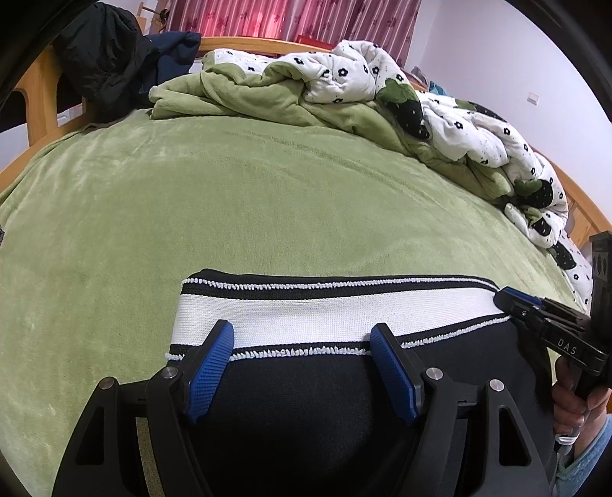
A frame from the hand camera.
Depth of the point at column 332, row 338 from the viewer in centimeters?
11.9 cm
Give the 3D distance separating the point at column 355, row 216 and the green blanket at column 267, row 191. Give it in centimeters.
10.8 cm
the depth at the green blanket at column 267, row 191 in centimeters?
26.8 cm
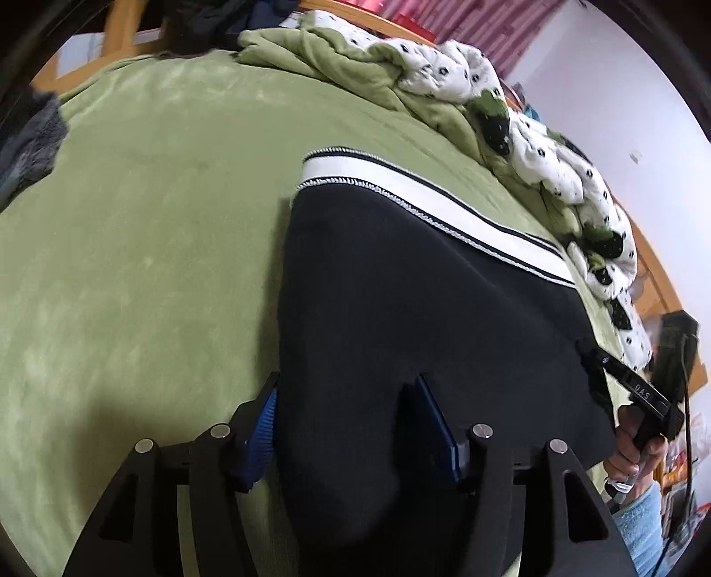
Depth of the green blanket at column 133, row 222 from the viewer in centimeters?
13.8 cm
Give the 3D distance separating the green blanket at column 133, row 222 and the black pants at column 400, row 311. Give it in centimeters.
18.5 cm
the depth at the black pants at column 400, row 311 in centimeters?
13.9 cm
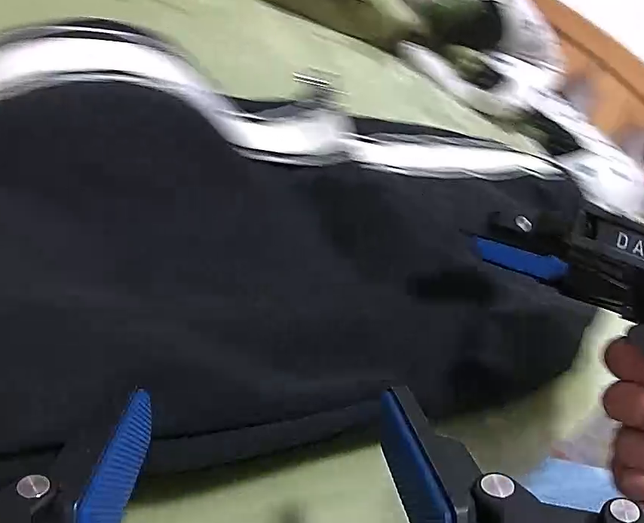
Depth of the point at column 559, row 393 from the viewer in centimeters?
32.2 cm
Give the 3D distance separating the point at column 559, row 393 and the point at column 568, row 519. Give it in centimeters.
29.4 cm
the depth at the point at column 602, row 180 in centimeters?
89.0 cm
